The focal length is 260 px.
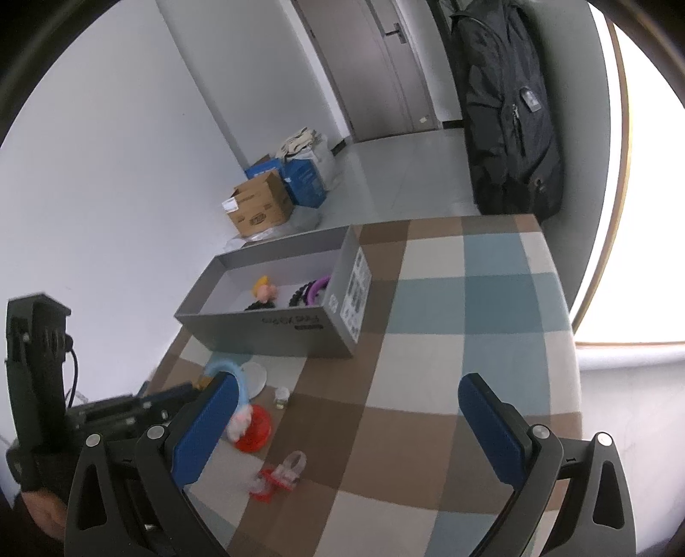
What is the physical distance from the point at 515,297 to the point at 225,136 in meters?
1.502

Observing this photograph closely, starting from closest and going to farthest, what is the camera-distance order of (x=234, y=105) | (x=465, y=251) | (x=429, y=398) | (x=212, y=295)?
(x=429, y=398)
(x=465, y=251)
(x=212, y=295)
(x=234, y=105)

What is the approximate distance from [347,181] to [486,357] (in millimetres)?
1639

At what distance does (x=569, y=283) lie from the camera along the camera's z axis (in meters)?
0.327

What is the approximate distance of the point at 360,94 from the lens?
1.874m

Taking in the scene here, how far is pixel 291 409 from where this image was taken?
19.0cm

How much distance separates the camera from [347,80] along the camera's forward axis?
178.5 centimetres

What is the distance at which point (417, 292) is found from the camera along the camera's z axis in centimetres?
22.9

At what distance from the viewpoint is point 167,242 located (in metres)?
0.901

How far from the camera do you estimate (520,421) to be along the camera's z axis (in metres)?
0.065

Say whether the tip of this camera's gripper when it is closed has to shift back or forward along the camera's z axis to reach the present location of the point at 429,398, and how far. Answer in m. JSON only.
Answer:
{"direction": "forward", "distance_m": 0.032}

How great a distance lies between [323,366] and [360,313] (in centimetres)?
5.4

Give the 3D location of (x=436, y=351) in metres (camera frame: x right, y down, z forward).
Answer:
(0.064, 0.039, 0.183)

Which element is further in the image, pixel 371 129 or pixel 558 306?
pixel 371 129

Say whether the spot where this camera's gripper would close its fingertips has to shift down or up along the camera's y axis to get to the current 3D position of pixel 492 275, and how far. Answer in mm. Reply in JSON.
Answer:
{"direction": "up", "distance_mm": 56}

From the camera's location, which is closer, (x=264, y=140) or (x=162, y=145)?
(x=162, y=145)

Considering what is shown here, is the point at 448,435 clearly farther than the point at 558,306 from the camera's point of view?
No

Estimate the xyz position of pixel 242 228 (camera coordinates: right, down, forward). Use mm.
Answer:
(-509, -333, 1158)

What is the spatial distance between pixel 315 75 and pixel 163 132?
1699 millimetres

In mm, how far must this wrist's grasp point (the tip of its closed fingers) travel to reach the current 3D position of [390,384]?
62

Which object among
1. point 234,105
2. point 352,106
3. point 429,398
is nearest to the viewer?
point 429,398

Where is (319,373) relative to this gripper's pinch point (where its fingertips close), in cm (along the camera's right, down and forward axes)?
(-2.5, 2.4, 7.6)

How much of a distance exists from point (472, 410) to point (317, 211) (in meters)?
1.281

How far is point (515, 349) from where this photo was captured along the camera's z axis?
0.157 meters

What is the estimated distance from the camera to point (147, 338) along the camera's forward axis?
831 millimetres

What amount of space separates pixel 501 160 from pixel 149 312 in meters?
1.202

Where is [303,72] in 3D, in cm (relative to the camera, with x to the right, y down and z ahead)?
(-38.4, -189.6, 159.7)
